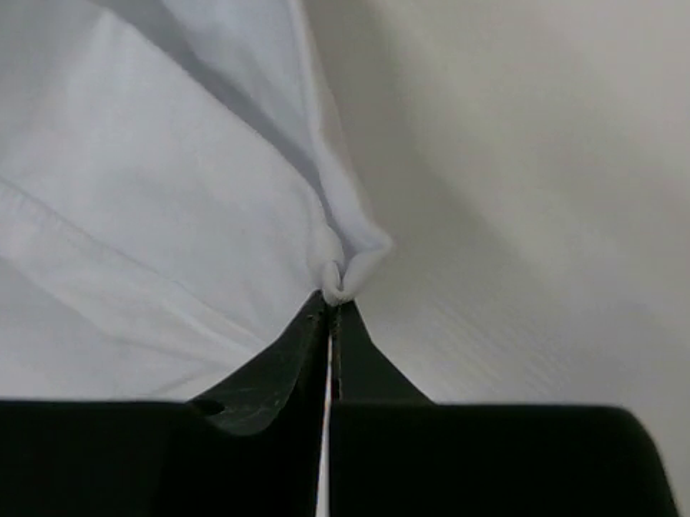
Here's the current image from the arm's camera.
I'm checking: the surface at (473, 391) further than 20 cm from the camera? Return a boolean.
True

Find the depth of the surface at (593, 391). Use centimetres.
30.7 cm.

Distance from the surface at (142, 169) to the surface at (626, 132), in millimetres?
234 mm.

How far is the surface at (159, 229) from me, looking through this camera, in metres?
0.245 m.

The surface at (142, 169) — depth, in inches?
9.6 in.

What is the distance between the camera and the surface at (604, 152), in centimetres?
28.0 cm.

